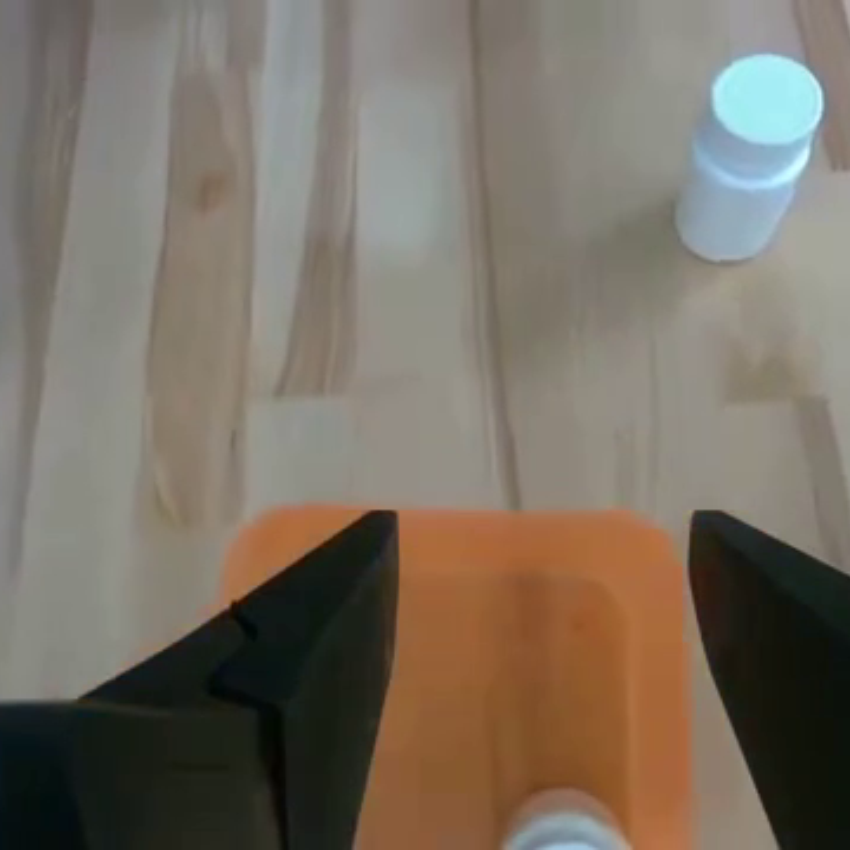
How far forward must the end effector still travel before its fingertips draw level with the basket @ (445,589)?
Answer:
0.139 meters
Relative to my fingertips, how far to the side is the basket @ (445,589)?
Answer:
0.026 meters left
